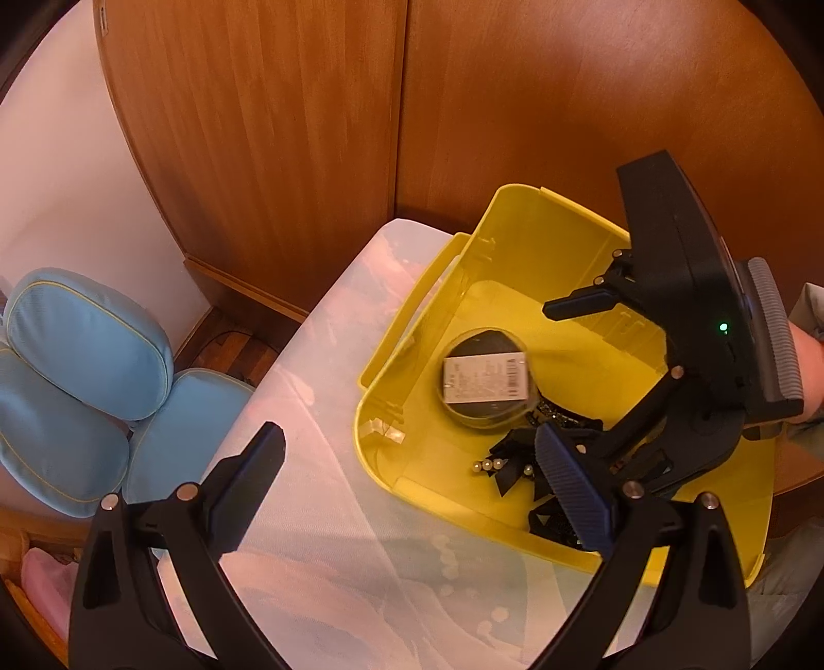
The estimated length of the label is 0.06 metres.
The wooden wardrobe located at x=281, y=129 and the yellow plastic bin located at x=536, y=245 are 0.33 metres apart.
Width-wise, the label comes in at 0.03 metres.
Relative to the camera, the wooden wardrobe sits at a depth of 0.31 metres.
